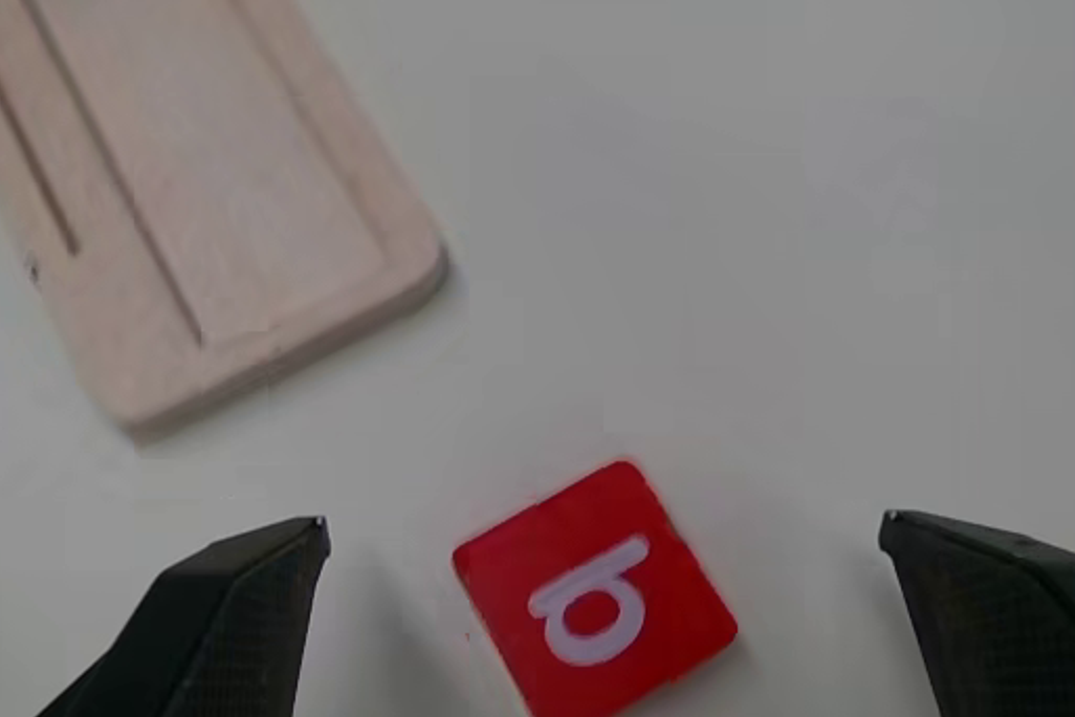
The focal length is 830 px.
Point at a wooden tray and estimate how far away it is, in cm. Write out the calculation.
Pixel: (212, 214)
Edge pixels: (2, 209), (321, 55)
Size in the image = sqrt((321 - 2)**2 + (209 - 55)**2) = 354 px
Actual size ~ 6.2 cm
Depth = focal length * actual size / size in the image = 830 * 6.2 / 354 = 14.5 cm
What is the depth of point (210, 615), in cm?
7.0
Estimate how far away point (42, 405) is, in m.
0.13
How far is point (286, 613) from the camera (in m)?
0.09
